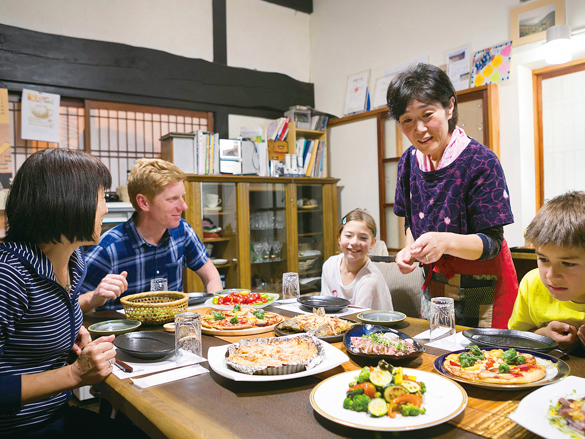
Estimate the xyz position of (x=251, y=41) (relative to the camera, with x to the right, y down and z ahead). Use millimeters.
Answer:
(-419, -1825, 4583)

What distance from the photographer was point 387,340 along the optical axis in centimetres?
114

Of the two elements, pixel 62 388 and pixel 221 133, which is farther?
pixel 221 133

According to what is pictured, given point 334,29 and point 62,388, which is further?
point 334,29

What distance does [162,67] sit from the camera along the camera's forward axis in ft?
13.1

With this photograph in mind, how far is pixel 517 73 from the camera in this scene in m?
3.10

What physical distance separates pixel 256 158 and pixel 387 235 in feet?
4.76

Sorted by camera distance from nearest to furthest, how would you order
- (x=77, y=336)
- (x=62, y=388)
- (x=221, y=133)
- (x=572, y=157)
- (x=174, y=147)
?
(x=62, y=388), (x=77, y=336), (x=572, y=157), (x=174, y=147), (x=221, y=133)

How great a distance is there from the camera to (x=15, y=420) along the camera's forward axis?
1.07m

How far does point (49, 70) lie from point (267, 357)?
10.7 feet

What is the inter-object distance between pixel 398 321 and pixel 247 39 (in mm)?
3850

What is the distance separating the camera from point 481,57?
10.9ft

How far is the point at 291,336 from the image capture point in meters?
1.24

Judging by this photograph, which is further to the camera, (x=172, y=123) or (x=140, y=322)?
(x=172, y=123)

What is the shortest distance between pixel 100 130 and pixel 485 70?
311 cm

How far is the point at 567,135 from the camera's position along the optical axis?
306 centimetres

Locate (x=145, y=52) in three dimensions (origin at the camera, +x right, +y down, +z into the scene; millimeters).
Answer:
(-1267, -1441, 3898)

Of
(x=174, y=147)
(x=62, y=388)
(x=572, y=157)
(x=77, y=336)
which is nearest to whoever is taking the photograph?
(x=62, y=388)

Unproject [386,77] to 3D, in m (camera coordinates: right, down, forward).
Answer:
(0.87, -1.31, 4.07)

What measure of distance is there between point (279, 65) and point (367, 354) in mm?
4217

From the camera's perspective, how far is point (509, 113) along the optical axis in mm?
3169

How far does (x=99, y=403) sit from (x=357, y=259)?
211 cm

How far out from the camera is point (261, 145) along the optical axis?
13.7ft
